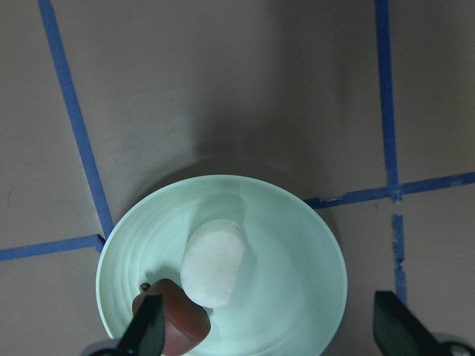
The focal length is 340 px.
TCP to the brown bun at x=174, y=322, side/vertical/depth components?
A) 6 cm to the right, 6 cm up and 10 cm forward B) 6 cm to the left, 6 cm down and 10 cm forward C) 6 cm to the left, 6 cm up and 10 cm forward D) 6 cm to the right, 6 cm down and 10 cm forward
B
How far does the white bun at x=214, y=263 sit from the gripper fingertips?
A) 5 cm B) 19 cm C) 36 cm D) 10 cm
D
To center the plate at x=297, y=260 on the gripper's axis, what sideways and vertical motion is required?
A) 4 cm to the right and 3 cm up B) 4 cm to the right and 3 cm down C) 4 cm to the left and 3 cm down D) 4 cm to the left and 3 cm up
B
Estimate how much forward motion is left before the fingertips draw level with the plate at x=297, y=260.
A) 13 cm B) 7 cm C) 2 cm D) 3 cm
A
